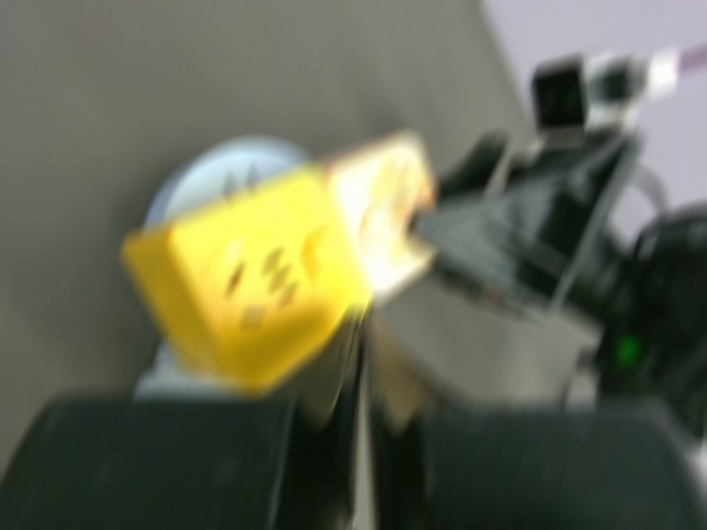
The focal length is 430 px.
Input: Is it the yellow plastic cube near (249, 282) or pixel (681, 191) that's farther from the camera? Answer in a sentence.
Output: Given the yellow plastic cube near (249, 282) and pixel (681, 191), the farther one from the lens is pixel (681, 191).
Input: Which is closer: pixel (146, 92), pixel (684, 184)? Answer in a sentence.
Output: In this photo, of pixel (146, 92) and pixel (684, 184), the one closer to the camera is pixel (146, 92).
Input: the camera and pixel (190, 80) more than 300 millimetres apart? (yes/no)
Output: no
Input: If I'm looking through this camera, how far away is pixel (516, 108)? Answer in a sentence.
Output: The camera is separated from pixel (516, 108) by 470 millimetres.
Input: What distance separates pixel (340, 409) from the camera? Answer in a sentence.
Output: Relative to the camera, pixel (340, 409) sits at a depth of 72 millimetres.
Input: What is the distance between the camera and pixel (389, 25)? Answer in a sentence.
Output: Along the camera's viewing axis, pixel (389, 25) is 350 millimetres out.
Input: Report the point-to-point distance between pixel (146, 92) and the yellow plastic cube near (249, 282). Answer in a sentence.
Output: From pixel (146, 92) to the yellow plastic cube near (249, 282) it is 141 millimetres.
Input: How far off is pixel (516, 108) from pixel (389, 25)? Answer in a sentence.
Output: From pixel (389, 25) to pixel (516, 108) it is 192 millimetres.
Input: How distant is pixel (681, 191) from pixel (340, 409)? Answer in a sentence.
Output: As the crow flies, pixel (340, 409) to pixel (681, 191) is 576 millimetres.
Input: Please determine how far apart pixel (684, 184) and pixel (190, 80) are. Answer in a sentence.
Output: The distance from pixel (684, 184) to pixel (190, 80) is 530 millimetres.
